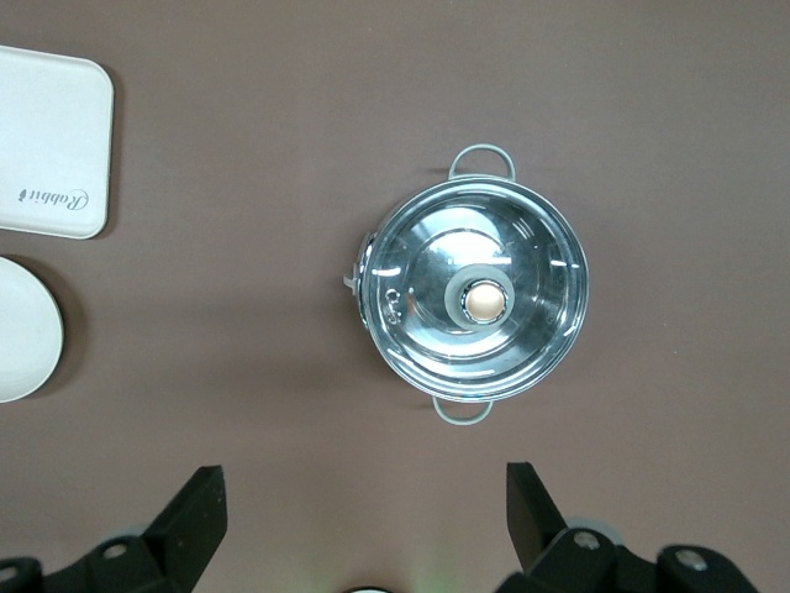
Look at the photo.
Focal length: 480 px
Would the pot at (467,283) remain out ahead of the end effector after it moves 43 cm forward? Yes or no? no
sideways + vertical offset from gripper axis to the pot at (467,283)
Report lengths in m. It's 0.081 m right and 0.039 m up in the gripper's frame.
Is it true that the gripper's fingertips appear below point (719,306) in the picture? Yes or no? Yes.
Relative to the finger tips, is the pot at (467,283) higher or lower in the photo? The pot at (467,283) is higher in the photo.
